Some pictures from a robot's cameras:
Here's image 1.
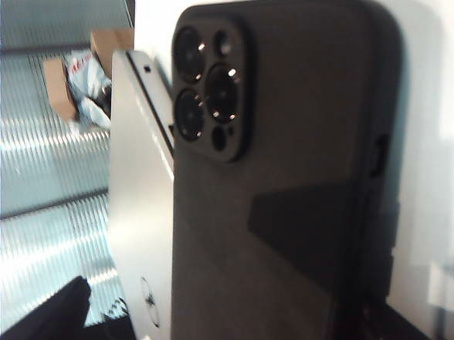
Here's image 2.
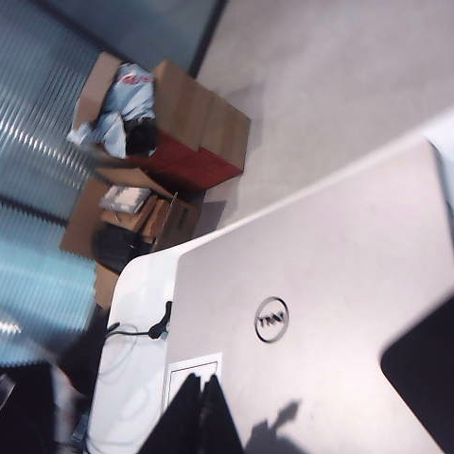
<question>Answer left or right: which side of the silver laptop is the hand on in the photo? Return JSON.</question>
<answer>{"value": "left"}</answer>
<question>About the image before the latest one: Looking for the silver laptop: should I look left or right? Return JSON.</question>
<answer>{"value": "left"}</answer>
